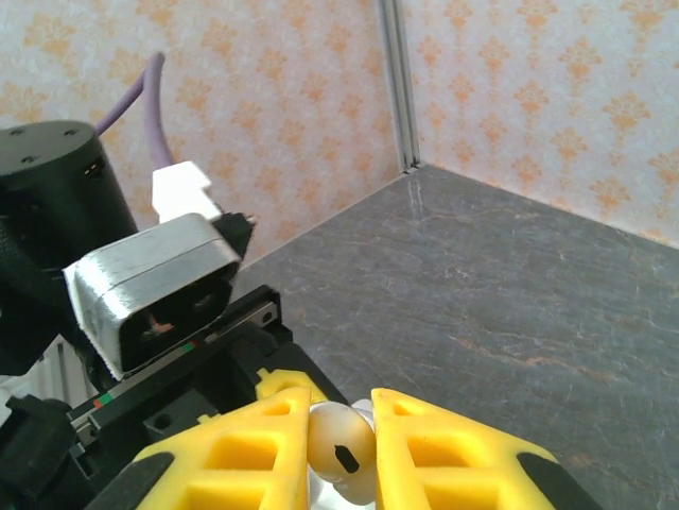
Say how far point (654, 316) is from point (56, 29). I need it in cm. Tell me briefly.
It comes to 81.8 centimeters.

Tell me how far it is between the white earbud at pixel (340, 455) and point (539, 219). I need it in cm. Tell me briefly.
66.6 centimeters

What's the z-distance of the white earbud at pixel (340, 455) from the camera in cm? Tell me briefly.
8.5 centimeters from the camera.

